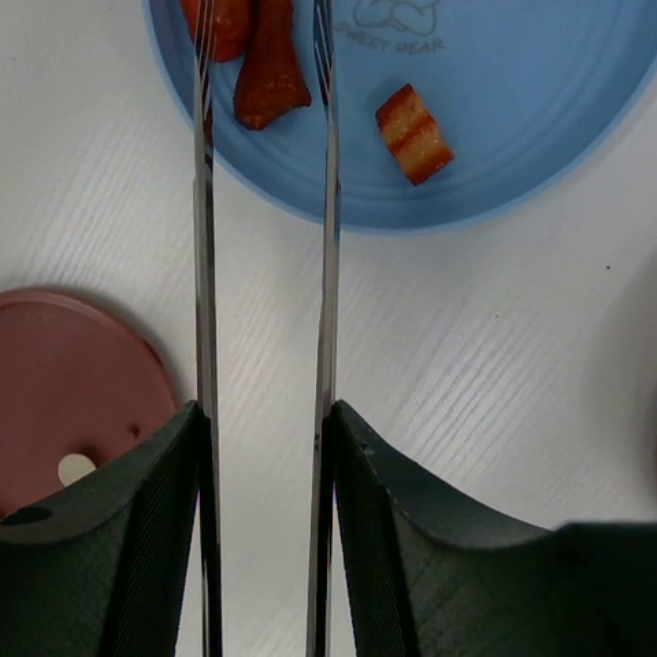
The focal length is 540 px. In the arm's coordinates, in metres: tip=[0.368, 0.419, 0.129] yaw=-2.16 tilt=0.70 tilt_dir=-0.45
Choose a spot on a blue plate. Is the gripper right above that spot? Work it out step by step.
Blue plate: at (526, 82)
Where the gripper would land: (293, 334)
Gap right in the image ≈ 0.095 m
Gap up in the image ≈ 0.109 m
Image right, in the arm's axes = (cos(yaw), sin(yaw)) = (cos(-2.16), sin(-2.16)) = (-0.556, -0.831)
Image up, in the arm's axes = (-sin(yaw), cos(yaw)) = (0.831, -0.556)
Move = gap right * image right + gap up * image up = 0.095 * (-0.556, -0.831) + 0.109 * (0.831, -0.556) = (0.038, -0.140) m
New position = tip + move = (0.368, 0.419) + (0.038, -0.140) = (0.406, 0.279) m
Distance to move = sqrt(0.038^2 + (-0.140)^2) = 0.145 m
Lined up (within 0.02 m)? 0.145 >= 0.02, so no
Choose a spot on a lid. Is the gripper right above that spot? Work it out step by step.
Lid: at (39, 386)
Where the gripper would land: (293, 334)
Gap right in the image ≈ -0.131 m
Gap up in the image ≈ -0.030 m
Image right, in the arm's axes = (cos(yaw), sin(yaw)) = (cos(-2.16), sin(-2.16)) = (-0.556, -0.831)
Image up, in the arm's axes = (-sin(yaw), cos(yaw)) = (0.831, -0.556)
Move = gap right * image right + gap up * image up = -0.131 * (-0.556, -0.831) + (-0.030) * (0.831, -0.556) = (0.048, 0.126) m
New position = tip + move = (0.368, 0.419) + (0.048, 0.126) = (0.416, 0.545) m
Distance to move = sqrt(0.048^2 + 0.126^2) = 0.135 m
Lined up (within 0.02 m)? 0.135 >= 0.02, so no
